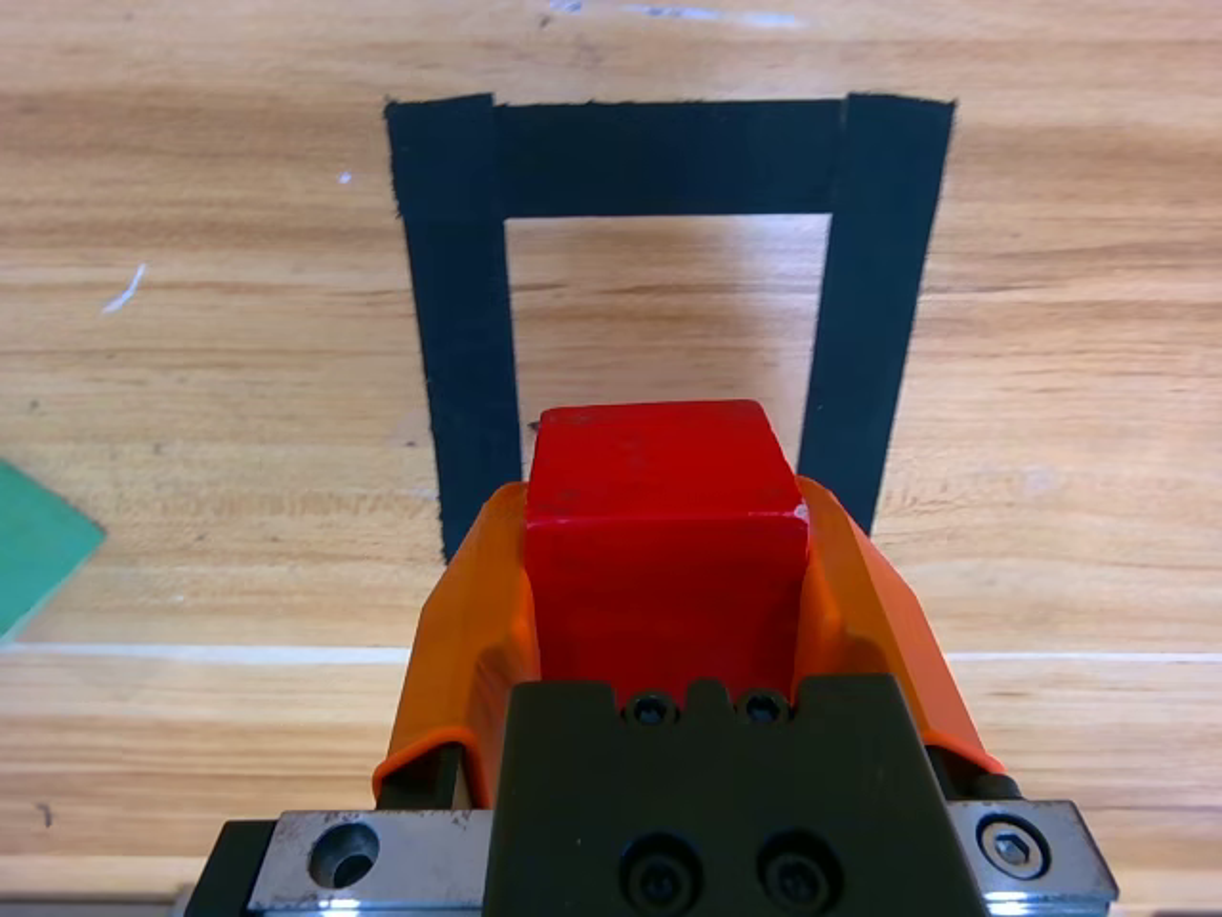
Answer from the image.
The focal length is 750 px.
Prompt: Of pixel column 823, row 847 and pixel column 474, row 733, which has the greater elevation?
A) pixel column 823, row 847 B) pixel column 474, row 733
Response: A

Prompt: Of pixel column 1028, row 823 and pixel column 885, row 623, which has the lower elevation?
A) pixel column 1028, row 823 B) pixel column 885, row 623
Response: B

